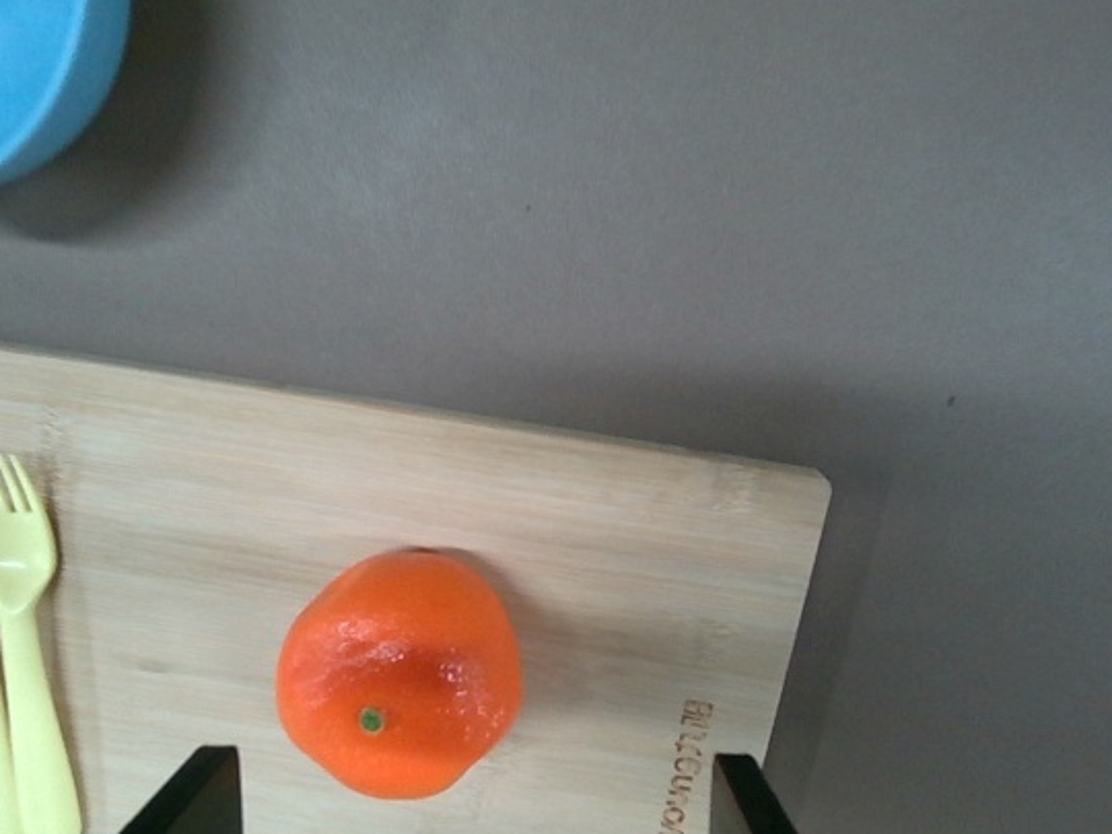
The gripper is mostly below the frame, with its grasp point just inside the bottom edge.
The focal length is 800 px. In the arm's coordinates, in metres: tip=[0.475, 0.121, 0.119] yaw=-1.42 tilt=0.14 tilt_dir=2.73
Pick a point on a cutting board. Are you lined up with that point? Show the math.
Cutting board: at (647, 567)
Going straight down, the gripper lands at: (515, 637)
Gap right in the picture ≈ 0.042 m
Gap up in the picture ≈ 0.015 m
Picture right, in the arm's axes = (cos(yaw), sin(yaw)) = (cos(-1.42), sin(-1.42)) = (0.150, -0.989)
Picture up, in the arm's axes = (-sin(yaw), cos(yaw)) = (0.989, 0.150)
Move = gap right × picture right + gap up × picture up = 0.042 × (0.150, -0.989) + 0.015 × (0.989, 0.150) = (0.021, -0.039) m
New position = tip + move = (0.475, 0.121) + (0.021, -0.039) = (0.496, 0.082) m
Distance to move = √(0.021² + (-0.039)²) = 0.044 m
Lined up (within 0.02 m)? 0.044 ≥ 0.02, so no
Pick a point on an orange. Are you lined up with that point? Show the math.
Orange: at (400, 666)
Going straight down, the gripper lands at: (515, 637)
Gap right in the picture ≈ -0.031 m
Gap up in the picture ≈ 0.000 m
Picture right, in the arm's axes = (cos(yaw), sin(yaw)) = (cos(-1.42), sin(-1.42)) = (0.150, -0.989)
Picture up, in the arm's axes = (-sin(yaw), cos(yaw)) = (0.989, 0.150)
Move = gap right × picture right + gap up × picture up = -0.031 × (0.150, -0.989) + 0.000 × (0.989, 0.150) = (-0.005, 0.031) m
New position = tip + move = (0.475, 0.121) + (-0.005, 0.031) = (0.470, 0.152) m
Distance to move = √((-0.005)² + 0.031²) = 0.031 m
Lined up (within 0.02 m)? 0.031 ≥ 0.02, so no
